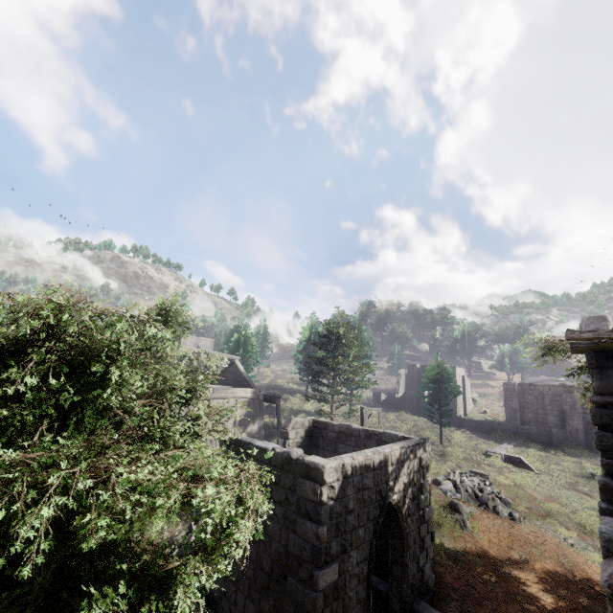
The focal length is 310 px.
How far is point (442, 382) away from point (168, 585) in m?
27.9

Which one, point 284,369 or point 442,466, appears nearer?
point 442,466

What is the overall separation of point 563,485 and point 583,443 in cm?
1044

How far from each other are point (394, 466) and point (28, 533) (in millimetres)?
8856

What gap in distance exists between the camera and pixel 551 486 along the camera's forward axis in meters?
21.1

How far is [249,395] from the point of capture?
25391 mm

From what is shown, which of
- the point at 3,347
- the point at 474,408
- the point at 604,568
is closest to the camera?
the point at 3,347

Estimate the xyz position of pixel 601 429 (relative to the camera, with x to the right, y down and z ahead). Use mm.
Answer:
(6481, 2700, 6723)

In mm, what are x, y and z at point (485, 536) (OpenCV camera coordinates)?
(7941, 10240, 13625)

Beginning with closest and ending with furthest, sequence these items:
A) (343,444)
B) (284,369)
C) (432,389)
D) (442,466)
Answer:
(343,444)
(442,466)
(432,389)
(284,369)

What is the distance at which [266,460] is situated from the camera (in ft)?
27.9

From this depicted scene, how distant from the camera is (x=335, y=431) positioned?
13781 mm

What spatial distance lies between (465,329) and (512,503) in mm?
61126

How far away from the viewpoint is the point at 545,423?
31.4 metres

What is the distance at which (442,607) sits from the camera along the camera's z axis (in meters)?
9.60

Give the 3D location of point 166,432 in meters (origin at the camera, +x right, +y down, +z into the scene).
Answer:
(-2.64, 2.37, 5.78)

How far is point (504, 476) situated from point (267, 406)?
25.1 metres

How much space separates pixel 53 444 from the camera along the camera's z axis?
173 inches

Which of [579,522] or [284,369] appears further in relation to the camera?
[284,369]

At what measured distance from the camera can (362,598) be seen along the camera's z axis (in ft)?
25.2

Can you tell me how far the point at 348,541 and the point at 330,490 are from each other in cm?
147

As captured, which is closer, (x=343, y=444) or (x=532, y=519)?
(x=343, y=444)

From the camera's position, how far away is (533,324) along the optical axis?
68312 mm
